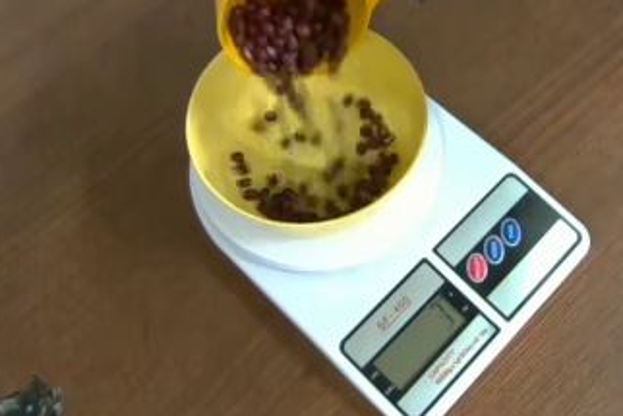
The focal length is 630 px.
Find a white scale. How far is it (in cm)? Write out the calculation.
Pixel: (413, 293)
Opposite edges: (291, 319), (475, 134)
Span in the image = sqrt((475 - 291)^2 + (319 - 134)^2) = 261 px
Actual span ≈ 15.1 cm
Depth = focal length * actual span / span in the image = 630 * 15.1 / 261 = 36.4 cm
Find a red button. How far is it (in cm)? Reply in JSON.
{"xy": [478, 267], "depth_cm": 34.4}
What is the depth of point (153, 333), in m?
0.353
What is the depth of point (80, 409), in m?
0.338
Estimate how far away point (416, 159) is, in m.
0.296
